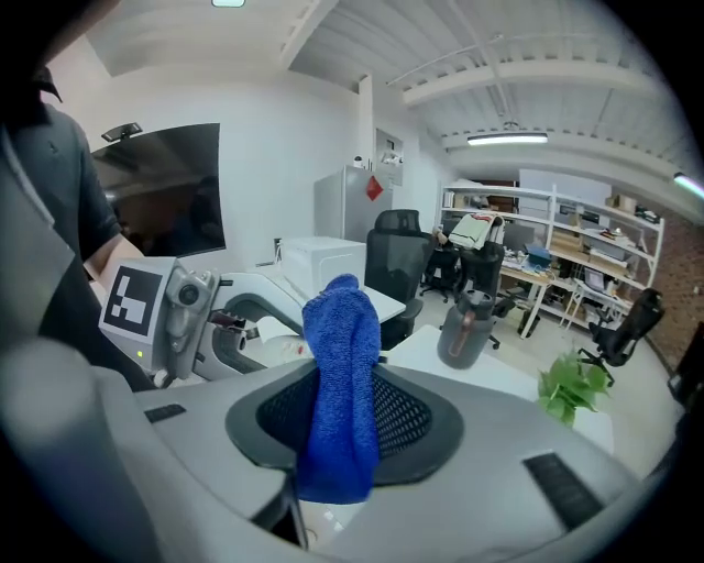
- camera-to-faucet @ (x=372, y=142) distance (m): Can't see any faucet.
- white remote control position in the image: No white remote control in view.
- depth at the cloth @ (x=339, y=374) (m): 0.1
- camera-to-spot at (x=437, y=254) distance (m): 2.1
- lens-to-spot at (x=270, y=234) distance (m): 1.4
